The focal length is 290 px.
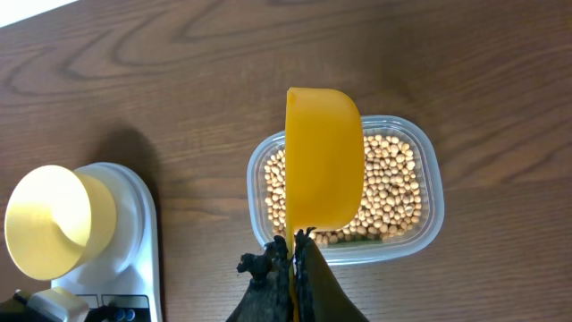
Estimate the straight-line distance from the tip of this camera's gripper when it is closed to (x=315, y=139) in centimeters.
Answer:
4.3

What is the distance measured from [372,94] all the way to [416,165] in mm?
104

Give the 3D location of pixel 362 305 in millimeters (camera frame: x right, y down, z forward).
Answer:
(82, 150, 297)

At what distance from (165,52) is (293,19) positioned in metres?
0.18

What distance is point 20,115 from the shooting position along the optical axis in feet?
1.45

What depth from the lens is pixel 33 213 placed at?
12.92 inches

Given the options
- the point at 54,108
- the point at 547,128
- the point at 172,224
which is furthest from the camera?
the point at 54,108

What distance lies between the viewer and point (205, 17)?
0.38 m

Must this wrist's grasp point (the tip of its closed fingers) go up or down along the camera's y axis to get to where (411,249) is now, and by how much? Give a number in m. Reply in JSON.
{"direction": "down", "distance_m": 0.036}

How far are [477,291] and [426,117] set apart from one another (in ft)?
0.57

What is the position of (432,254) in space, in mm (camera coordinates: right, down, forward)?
(147, 94, 285)

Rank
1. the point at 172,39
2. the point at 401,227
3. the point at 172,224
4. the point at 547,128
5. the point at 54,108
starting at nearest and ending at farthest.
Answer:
the point at 401,227 < the point at 547,128 < the point at 172,224 < the point at 172,39 < the point at 54,108

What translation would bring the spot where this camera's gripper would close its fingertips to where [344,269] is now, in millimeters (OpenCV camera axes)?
(65, 81, 209)

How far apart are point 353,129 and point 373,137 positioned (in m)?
0.17

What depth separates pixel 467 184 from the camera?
0.28 meters

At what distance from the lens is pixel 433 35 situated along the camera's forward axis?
30.4 centimetres

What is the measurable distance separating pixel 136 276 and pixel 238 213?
141mm

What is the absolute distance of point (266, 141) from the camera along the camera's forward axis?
0.861 feet

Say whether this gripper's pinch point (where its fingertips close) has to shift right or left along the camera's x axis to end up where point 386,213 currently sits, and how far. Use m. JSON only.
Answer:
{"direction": "right", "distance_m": 0.089}

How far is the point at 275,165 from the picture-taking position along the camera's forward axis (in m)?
0.28

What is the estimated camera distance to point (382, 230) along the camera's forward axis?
0.812ft

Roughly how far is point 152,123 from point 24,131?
0.23 m

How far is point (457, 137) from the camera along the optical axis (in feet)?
0.95

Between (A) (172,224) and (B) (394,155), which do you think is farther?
(A) (172,224)

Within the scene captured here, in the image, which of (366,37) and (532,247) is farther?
(366,37)

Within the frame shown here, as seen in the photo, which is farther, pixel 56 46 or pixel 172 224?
pixel 56 46

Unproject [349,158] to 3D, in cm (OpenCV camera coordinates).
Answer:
(2.2, 0.0, 9.8)
